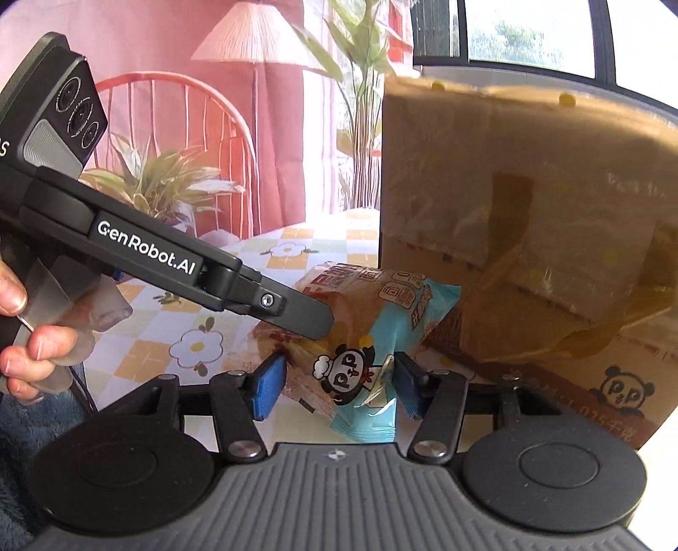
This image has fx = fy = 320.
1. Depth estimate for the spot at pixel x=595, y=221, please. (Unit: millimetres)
It's about 134 millimetres away.
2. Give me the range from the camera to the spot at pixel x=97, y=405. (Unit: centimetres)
It's roughly 20.0 centimetres from the lens.
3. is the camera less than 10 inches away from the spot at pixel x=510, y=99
yes
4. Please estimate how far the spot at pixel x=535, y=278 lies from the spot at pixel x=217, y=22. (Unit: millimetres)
I get 544 millimetres.
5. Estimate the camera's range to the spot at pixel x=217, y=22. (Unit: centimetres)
34.7 centimetres from the camera.
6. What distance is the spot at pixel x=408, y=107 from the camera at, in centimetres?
The depth is 20.1 centimetres.
